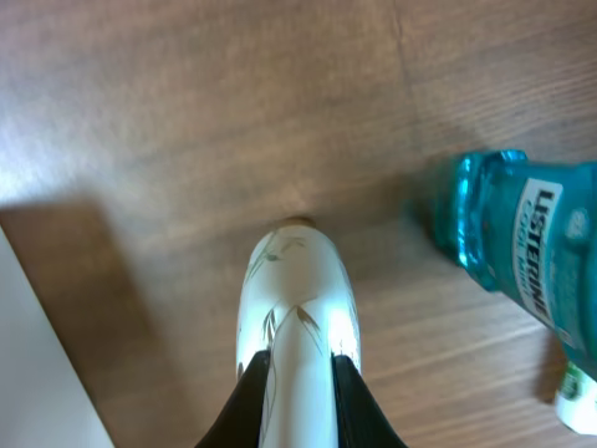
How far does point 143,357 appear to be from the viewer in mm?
258

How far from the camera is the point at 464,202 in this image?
0.674ft

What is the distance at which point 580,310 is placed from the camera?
12.4 cm

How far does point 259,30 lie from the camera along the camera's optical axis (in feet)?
0.716

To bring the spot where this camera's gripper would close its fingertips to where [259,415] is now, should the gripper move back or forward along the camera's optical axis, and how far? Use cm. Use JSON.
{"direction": "back", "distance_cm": 3.1}

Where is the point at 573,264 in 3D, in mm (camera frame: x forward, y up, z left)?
(125, -13, -88)

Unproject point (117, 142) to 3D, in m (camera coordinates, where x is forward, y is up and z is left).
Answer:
(0.231, 0.046, 0.102)

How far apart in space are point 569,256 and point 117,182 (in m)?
0.223

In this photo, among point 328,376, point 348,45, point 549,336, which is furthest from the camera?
point 549,336

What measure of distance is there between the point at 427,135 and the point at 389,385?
160 millimetres

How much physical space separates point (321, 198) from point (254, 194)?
0.128 ft

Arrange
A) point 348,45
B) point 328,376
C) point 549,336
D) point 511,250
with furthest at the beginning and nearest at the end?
point 549,336
point 348,45
point 511,250
point 328,376

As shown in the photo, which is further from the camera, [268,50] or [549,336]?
[549,336]

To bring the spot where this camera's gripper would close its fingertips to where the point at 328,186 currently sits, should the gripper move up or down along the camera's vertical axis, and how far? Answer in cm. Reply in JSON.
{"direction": "up", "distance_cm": 5.7}

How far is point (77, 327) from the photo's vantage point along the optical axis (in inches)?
10.00

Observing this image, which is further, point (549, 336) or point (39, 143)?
point (549, 336)

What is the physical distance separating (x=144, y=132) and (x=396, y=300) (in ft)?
0.585

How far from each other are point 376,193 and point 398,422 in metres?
0.155

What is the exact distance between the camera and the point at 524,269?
156 millimetres

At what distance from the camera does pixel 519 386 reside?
0.260 metres

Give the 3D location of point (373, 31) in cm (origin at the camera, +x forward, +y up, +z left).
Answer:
(21.8, 10.5, -4.1)

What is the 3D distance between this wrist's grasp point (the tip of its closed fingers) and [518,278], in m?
0.111

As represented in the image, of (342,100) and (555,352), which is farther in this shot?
(555,352)

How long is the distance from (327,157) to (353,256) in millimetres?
61

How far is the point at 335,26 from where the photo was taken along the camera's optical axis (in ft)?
0.713

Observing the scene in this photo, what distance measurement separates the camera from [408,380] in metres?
0.260

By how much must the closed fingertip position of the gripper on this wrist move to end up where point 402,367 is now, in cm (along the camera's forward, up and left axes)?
(16.3, -5.8, -6.4)
